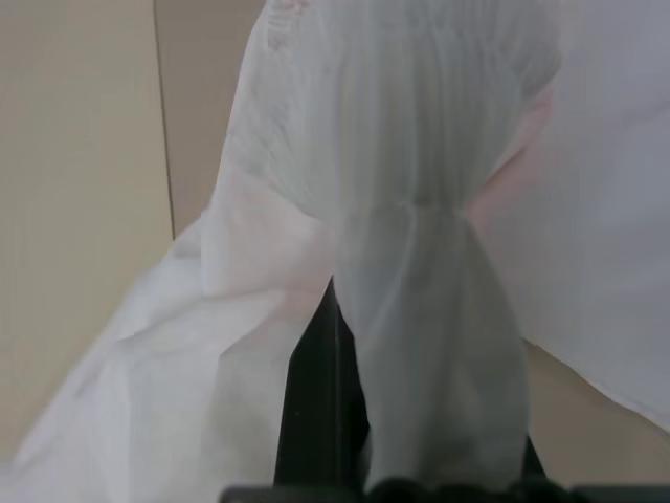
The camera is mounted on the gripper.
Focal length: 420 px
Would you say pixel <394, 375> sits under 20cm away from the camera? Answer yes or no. yes
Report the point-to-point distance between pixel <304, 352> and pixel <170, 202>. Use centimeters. 17
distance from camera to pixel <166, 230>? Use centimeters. 21
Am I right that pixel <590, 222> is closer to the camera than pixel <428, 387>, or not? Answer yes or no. no
